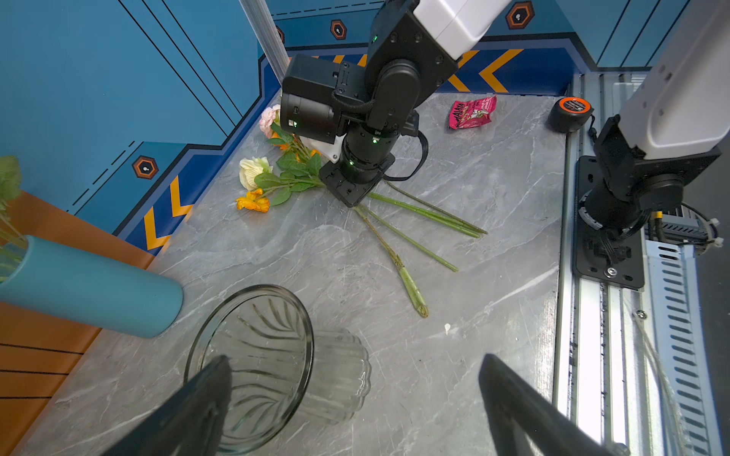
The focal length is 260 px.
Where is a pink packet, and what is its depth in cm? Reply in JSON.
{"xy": [470, 113], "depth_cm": 50.9}
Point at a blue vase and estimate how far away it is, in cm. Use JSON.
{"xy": [64, 282], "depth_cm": 32.4}
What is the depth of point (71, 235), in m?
0.452
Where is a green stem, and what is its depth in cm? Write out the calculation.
Pixel: (368, 211)
Opposite edges: (364, 209), (457, 271)
Size in the image = √((457 - 364)² + (271 - 209)²) = 112 px
True size ≈ 18.6 cm
Depth = focal length × true size / size in the image = 260 × 18.6 / 112 = 43.2 cm
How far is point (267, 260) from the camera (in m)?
0.476
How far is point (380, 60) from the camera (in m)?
0.199
